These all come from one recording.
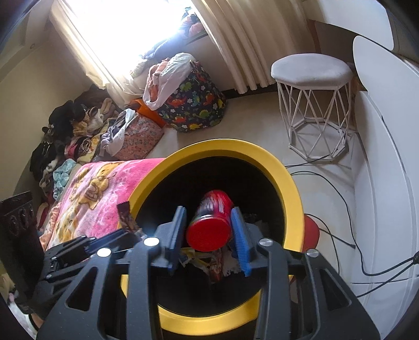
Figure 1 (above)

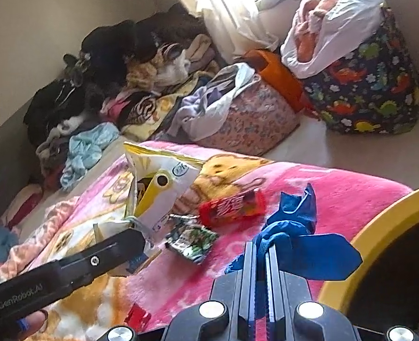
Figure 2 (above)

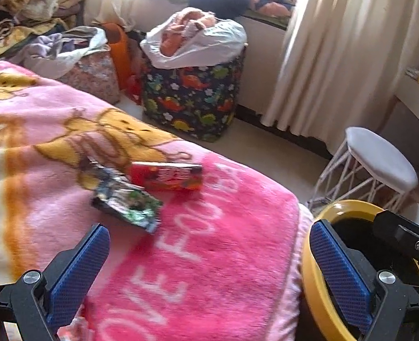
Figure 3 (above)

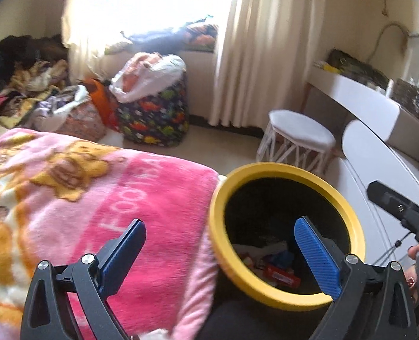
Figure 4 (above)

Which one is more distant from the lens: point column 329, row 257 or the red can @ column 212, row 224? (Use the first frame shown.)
That's point column 329, row 257.
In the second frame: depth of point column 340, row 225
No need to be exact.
The camera is 28 cm from point column 340, row 225.
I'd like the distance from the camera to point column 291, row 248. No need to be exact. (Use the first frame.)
It's 12 cm away.
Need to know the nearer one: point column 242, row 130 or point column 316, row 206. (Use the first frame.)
Point column 316, row 206 is nearer.
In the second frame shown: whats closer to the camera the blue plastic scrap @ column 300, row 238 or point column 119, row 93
It's the blue plastic scrap @ column 300, row 238.
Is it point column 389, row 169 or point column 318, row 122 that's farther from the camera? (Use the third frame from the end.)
It would be point column 318, row 122.
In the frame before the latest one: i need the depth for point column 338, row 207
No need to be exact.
Roughly 32 cm.
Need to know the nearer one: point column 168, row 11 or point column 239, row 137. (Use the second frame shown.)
Point column 239, row 137.
